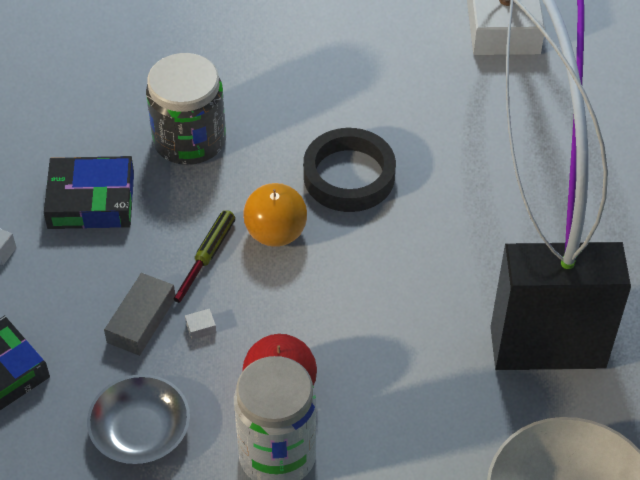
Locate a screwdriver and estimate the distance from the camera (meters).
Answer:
(207, 250), 1.485 meters

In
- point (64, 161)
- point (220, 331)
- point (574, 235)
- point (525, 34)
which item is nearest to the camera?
point (574, 235)

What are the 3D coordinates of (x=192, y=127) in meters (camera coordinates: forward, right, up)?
(1.523, -0.138, 0.122)

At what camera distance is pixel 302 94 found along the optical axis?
5.394ft

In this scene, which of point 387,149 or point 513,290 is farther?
point 387,149

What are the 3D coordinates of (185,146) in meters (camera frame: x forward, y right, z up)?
(1.546, -0.147, 0.103)

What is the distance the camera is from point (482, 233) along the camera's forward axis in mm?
1520

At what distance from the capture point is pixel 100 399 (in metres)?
1.373

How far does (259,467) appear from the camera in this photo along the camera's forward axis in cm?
130.5

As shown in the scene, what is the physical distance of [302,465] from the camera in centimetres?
131.4

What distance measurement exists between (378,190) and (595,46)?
14.27 inches

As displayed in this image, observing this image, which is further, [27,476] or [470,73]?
[470,73]

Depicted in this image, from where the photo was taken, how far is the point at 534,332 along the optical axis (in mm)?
1360

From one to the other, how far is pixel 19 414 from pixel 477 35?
2.257 feet

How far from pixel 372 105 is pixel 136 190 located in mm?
293

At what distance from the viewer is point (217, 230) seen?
4.923 feet

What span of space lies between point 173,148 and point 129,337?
0.247 meters

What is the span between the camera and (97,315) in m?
1.455
